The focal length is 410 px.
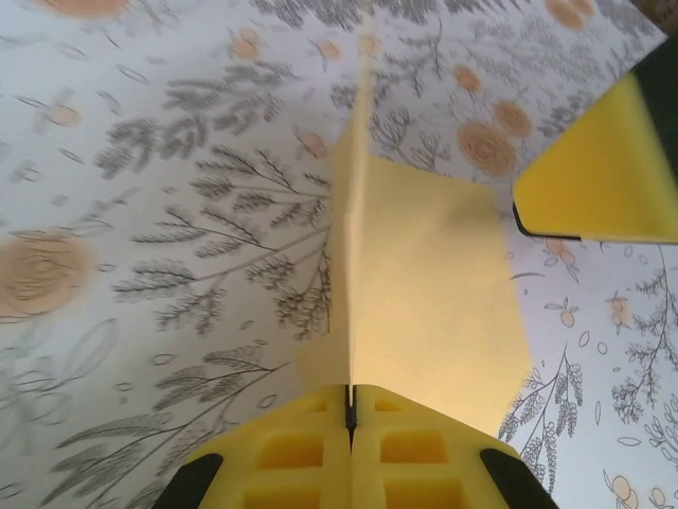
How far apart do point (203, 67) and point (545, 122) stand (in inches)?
8.45

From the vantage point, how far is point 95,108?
0.532 feet

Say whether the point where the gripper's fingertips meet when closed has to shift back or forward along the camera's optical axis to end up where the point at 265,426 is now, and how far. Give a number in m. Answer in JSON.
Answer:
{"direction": "back", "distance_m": 0.022}

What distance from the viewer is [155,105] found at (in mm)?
172

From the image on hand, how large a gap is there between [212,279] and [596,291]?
196 mm

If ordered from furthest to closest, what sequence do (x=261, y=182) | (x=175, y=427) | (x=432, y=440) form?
(x=261, y=182)
(x=175, y=427)
(x=432, y=440)

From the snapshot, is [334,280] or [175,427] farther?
[334,280]

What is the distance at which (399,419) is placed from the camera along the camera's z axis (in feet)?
0.239

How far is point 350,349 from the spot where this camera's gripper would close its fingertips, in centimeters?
6.3

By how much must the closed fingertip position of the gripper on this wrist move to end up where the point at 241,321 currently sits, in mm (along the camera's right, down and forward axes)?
(-38, -11, 53)

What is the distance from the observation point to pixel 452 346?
6.83 inches

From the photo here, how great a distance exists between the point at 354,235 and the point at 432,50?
0.156 meters

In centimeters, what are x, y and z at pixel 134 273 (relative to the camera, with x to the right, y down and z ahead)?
(-7.2, 0.6, 14.1)

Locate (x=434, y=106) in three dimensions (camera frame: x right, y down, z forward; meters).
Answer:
(0.053, -0.086, 0.237)

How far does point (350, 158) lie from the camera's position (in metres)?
0.198

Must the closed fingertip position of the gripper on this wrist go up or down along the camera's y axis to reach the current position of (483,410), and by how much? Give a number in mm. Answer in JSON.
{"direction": "down", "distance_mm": 28}

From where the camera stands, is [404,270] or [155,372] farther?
[404,270]

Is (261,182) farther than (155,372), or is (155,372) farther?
(261,182)

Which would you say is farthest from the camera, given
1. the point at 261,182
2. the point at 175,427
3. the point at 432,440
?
the point at 261,182

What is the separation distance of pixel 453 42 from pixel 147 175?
0.218 metres

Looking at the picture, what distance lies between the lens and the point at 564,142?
0.315ft

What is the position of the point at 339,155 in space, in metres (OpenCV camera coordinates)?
(-0.001, -0.047, 0.196)

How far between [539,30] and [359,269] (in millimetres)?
283

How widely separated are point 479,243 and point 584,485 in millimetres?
111

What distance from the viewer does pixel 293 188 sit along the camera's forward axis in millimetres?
179

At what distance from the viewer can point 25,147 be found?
0.146 metres

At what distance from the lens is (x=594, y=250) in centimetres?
23.3
